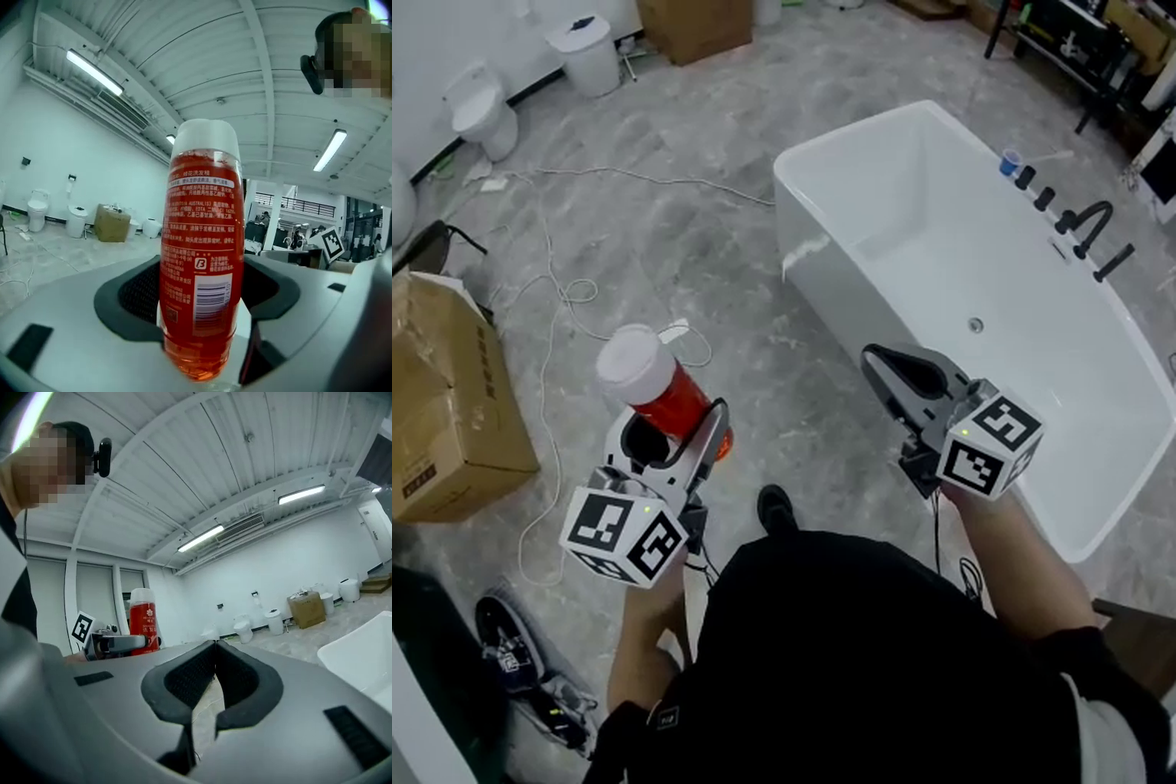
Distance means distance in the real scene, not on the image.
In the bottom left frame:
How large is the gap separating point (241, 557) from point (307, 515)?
7.451 ft

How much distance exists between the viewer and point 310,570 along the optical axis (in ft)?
7.066

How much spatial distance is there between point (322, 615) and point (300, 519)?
105.58 inches

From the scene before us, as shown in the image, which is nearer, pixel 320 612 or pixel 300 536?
pixel 320 612

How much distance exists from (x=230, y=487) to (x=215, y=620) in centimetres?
355.4

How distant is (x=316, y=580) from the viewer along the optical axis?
206.1 centimetres

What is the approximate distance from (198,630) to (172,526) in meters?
3.322

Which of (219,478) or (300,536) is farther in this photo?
(300,536)

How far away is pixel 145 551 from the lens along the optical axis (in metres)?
2.906

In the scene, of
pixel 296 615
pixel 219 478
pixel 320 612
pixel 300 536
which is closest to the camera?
pixel 219 478

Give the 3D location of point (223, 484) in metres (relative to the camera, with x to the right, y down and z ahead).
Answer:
(0.401, -1.744, 1.482)

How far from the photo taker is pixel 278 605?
2.670 m

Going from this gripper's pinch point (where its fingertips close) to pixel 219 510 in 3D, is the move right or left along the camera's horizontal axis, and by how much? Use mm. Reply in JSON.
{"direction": "right", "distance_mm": 384}

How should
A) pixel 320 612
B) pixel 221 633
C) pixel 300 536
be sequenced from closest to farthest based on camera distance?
pixel 320 612 < pixel 300 536 < pixel 221 633

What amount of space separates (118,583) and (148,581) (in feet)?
2.772

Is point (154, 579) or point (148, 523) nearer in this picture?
point (148, 523)

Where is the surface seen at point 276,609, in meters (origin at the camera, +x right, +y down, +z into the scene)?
(2.033, 0.584, 2.470)

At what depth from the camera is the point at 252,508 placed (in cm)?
213.9

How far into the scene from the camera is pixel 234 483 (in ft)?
4.762

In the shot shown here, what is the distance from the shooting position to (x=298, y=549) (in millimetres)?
2311

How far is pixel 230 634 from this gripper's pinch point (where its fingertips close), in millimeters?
3759

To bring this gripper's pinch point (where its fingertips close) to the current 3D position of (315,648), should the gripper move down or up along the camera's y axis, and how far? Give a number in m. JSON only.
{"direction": "down", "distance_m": 0.882}

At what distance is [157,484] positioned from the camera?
131.9 cm

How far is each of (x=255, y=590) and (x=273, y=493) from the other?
249.9cm

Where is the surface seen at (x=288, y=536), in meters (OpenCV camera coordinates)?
(2.605, -1.489, 2.447)

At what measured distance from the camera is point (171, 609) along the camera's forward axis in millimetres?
3415

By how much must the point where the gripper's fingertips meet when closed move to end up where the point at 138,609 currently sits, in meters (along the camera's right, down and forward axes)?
(-0.135, -0.002, 0.130)
